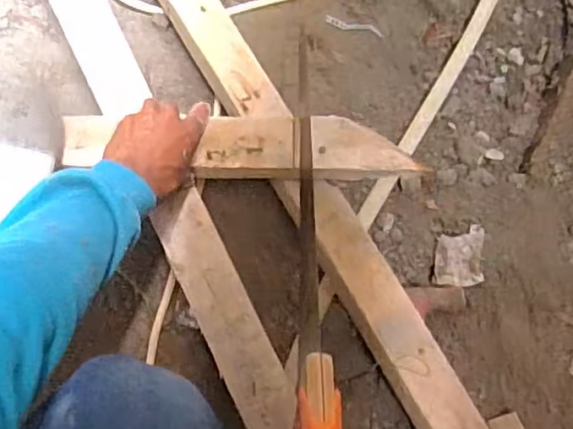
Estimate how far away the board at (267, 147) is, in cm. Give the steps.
Edge pixels: (62, 154), (407, 154)
True span ≈ 34.3 cm
Span in the image = 407 − 62 = 345 px
Focal length ≈ 580 px
Depth = focal length × true span ÷ span in the image = 580 × 34.3 ÷ 345 = 57.7 cm
